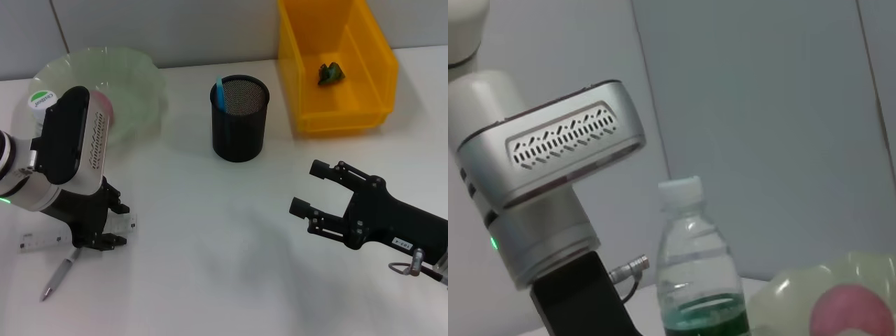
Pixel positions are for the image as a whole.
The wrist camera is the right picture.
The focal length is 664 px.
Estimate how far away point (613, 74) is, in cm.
96.1
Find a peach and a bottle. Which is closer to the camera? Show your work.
Peach: pixel (851, 312), depth ≈ 52.4 cm
Bottle: pixel (700, 285), depth ≈ 46.2 cm
Depths: 46.2 < 52.4
Closer to the camera: bottle
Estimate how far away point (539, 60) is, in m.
0.907
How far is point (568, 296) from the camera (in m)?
0.420
